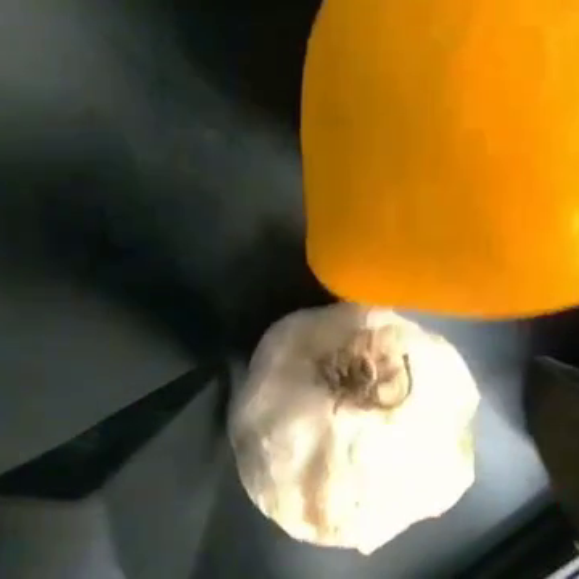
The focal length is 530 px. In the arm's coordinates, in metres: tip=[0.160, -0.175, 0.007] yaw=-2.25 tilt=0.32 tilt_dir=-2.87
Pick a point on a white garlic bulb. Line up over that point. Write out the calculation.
White garlic bulb: pixel (353, 422)
Where the gripper would land: (387, 379)
Gap right in the image ≈ -0.012 m
Gap up in the image ≈ 0.003 m
Image right, in the arm's axes = (cos(yaw), sin(yaw)) = (cos(-2.25), sin(-2.25)) = (-0.628, -0.778)
Image up, in the arm's axes = (-sin(yaw), cos(yaw)) = (0.778, -0.628)
Move = gap right · image right + gap up · image up = -0.012 · (-0.628, -0.778) + 0.003 · (0.778, -0.628) = (0.010, 0.007) m
Goal = tip + move = (0.160, -0.175) + (0.010, 0.007) = (0.170, -0.168) m
Length of the move = √(0.010² + 0.007²) = 0.012 m
Lined up before moving (within 0.02 m)? 0.012 < 0.02, so yes
